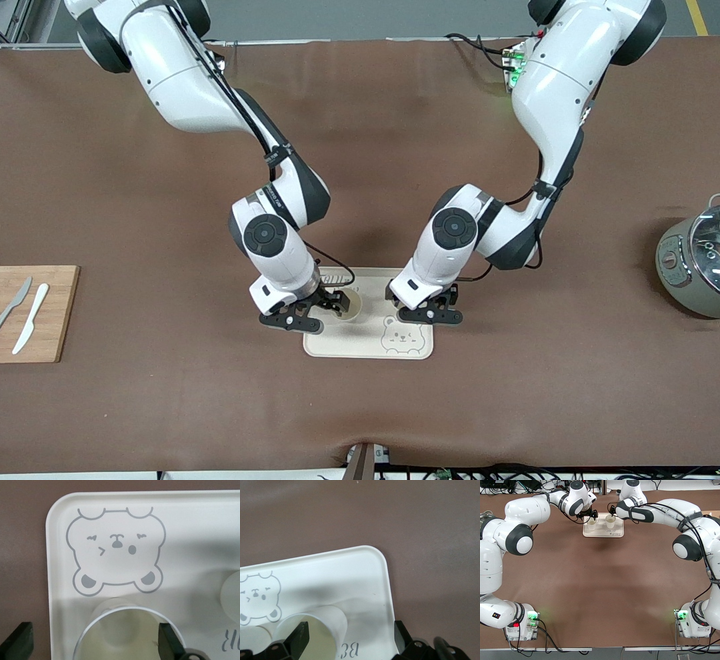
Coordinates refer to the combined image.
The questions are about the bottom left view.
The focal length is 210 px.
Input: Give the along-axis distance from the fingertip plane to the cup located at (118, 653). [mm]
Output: 49 mm
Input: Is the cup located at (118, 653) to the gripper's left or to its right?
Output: right
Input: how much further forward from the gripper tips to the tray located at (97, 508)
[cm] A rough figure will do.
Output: 7 cm
